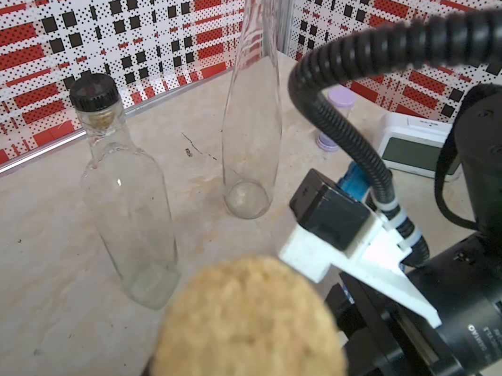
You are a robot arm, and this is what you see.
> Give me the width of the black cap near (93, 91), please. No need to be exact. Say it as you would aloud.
three centimetres
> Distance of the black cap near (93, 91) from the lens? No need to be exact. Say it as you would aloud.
twenty centimetres
